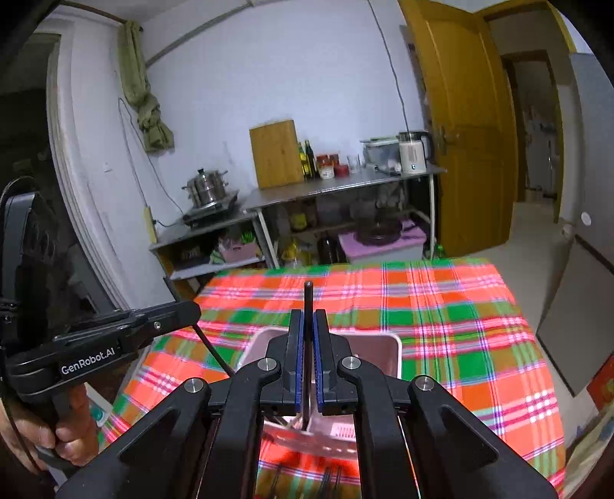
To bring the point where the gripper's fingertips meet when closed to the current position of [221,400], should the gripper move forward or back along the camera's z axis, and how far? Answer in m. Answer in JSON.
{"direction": "back", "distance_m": 0.068}

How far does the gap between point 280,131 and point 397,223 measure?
3.160 ft

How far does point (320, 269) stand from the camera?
590 mm

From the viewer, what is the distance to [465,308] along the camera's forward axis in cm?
34.0

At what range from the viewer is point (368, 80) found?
4.113 feet

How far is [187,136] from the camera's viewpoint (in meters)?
1.389

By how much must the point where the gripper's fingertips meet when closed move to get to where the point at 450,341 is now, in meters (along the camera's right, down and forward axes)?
(0.223, 0.092, 0.169)

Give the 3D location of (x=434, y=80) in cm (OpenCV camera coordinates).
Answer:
(78.4, -106.9, 96.2)

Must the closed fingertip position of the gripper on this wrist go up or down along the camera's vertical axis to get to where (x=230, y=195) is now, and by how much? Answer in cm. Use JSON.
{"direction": "up", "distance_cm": 41.3}

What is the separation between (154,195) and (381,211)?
155.5 centimetres

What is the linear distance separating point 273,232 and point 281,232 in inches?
3.13

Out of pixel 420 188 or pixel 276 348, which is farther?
pixel 420 188

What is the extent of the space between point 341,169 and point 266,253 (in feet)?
2.366

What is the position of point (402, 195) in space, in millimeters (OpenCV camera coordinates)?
(690, -442, 1535)

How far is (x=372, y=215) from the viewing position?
153.2 centimetres

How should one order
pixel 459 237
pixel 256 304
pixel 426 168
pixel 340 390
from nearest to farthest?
pixel 340 390
pixel 256 304
pixel 426 168
pixel 459 237

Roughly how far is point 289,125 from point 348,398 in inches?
62.92

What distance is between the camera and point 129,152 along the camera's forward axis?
1.083 metres

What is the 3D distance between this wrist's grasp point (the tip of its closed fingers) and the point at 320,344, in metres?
0.040

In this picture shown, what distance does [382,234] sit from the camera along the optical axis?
1.378 m

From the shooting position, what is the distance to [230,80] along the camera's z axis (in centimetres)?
123.0

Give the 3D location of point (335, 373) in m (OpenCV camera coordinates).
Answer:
(0.010, 0.040, 0.075)

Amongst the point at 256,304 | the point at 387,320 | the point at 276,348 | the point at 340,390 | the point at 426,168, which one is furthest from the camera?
the point at 426,168

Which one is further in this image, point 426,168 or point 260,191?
point 260,191

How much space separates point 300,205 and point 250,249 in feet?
1.572

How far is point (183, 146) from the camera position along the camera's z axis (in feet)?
4.650

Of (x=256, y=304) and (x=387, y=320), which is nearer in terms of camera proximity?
(x=387, y=320)
